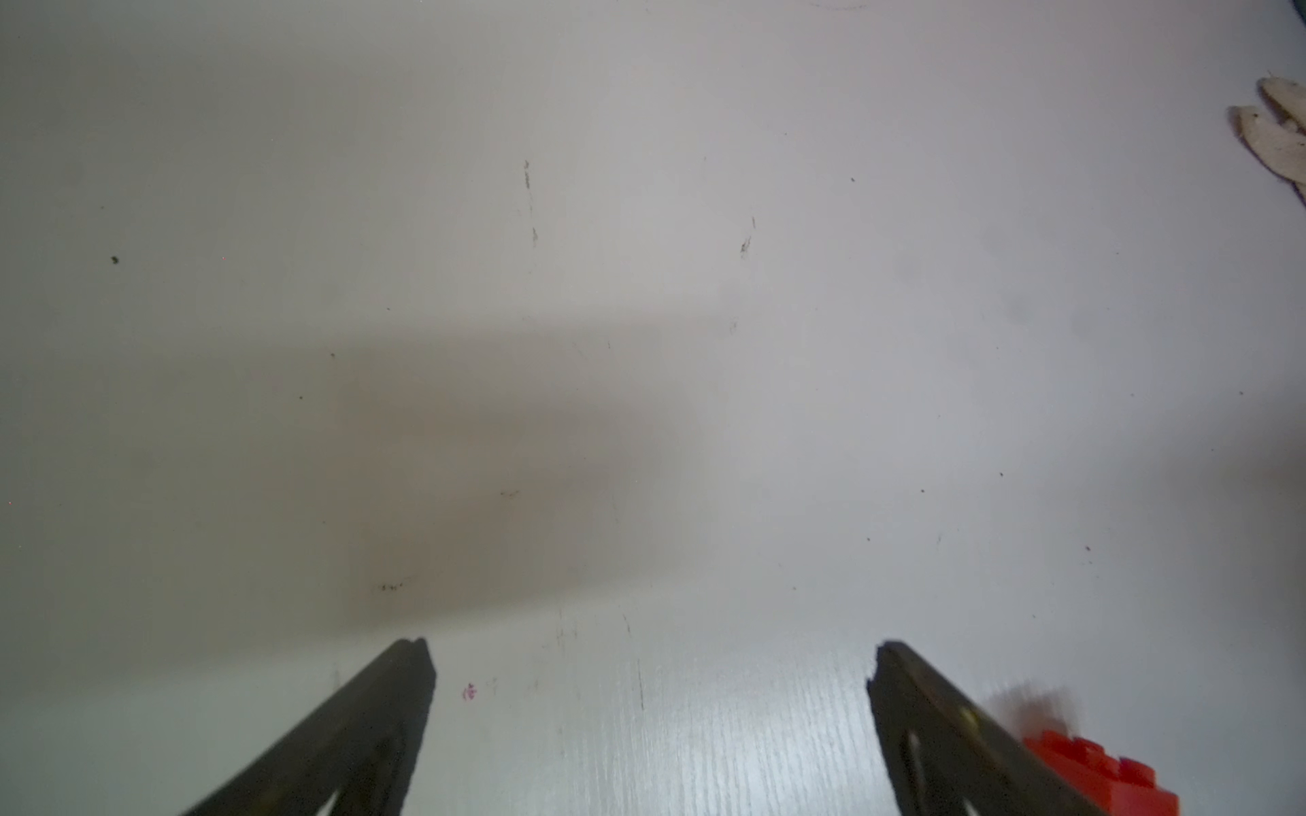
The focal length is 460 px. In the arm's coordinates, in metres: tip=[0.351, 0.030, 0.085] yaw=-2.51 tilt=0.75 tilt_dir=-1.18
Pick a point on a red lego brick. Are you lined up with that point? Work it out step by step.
Red lego brick: at (1117, 783)
Going straight down, the gripper lands at: (607, 609)
Gap right in the picture ≈ 0.178 m
Gap up in the picture ≈ -0.057 m
Picture right, in the arm's axes = (cos(yaw), sin(yaw)) = (cos(-2.51), sin(-2.51)) = (-0.807, -0.590)
Picture up, in the arm's axes = (-sin(yaw), cos(yaw)) = (0.590, -0.807)
Move = gap right × picture right + gap up × picture up = 0.178 × (-0.807, -0.590) + (-0.057) × (0.590, -0.807) = (-0.177, -0.059) m
Target = tip + move = (0.351, 0.030) + (-0.177, -0.059) = (0.174, -0.029) m
Distance to move = √((-0.177)² + (-0.059)²) = 0.187 m
Lined up (within 0.02 m)? 0.187 ≥ 0.02, so no
